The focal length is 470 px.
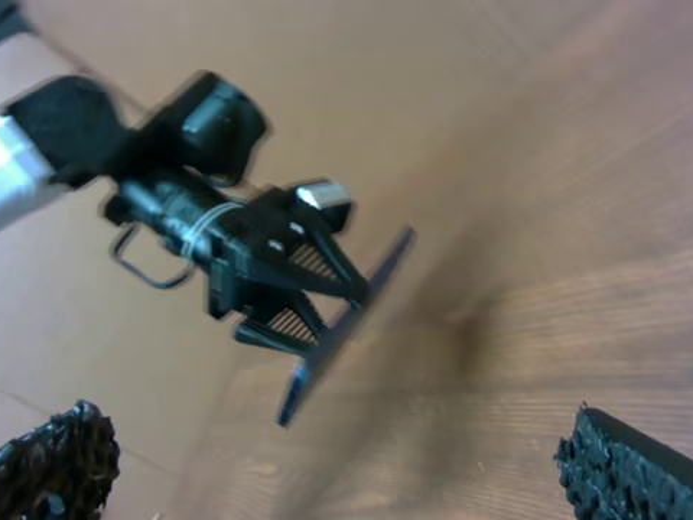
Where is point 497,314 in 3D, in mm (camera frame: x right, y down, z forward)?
(121, 43, 376)

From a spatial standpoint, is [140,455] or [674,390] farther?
[140,455]

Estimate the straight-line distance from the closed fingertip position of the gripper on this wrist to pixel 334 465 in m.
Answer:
0.394

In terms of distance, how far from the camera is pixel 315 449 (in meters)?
0.504

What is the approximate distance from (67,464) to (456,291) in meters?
0.398

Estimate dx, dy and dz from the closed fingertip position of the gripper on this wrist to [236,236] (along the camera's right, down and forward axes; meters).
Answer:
(-0.068, -0.049, 0.195)

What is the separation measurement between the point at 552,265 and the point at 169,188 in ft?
0.940

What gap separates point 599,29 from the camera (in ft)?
1.642

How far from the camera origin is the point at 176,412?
0.957 metres

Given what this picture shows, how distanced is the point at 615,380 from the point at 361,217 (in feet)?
2.105

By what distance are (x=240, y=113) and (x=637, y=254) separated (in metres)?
0.287

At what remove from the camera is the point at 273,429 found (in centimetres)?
63.9

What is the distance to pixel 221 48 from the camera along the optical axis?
81.2cm

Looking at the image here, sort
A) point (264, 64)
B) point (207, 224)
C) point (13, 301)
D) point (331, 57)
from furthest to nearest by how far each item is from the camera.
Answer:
point (13, 301) → point (264, 64) → point (331, 57) → point (207, 224)

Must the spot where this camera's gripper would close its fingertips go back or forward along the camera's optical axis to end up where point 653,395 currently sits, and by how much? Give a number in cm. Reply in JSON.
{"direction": "forward", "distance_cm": 14.0}

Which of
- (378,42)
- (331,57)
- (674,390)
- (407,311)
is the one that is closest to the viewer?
(674,390)

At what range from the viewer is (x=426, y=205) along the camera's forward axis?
2.071 feet

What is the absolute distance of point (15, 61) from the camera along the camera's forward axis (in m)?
1.007

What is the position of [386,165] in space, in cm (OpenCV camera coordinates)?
(7.3, -17.4, 86.3)

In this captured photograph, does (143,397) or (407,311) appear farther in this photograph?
(143,397)

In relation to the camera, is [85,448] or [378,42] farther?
[378,42]

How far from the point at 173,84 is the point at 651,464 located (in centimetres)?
104.0

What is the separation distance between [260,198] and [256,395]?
562 millimetres

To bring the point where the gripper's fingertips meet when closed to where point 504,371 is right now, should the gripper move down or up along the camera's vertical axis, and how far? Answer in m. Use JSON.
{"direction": "down", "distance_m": 0.045}

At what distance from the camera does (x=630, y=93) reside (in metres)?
0.392

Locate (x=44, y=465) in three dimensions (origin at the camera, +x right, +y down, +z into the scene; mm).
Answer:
(-47, 32, 72)

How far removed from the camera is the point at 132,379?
3.077ft
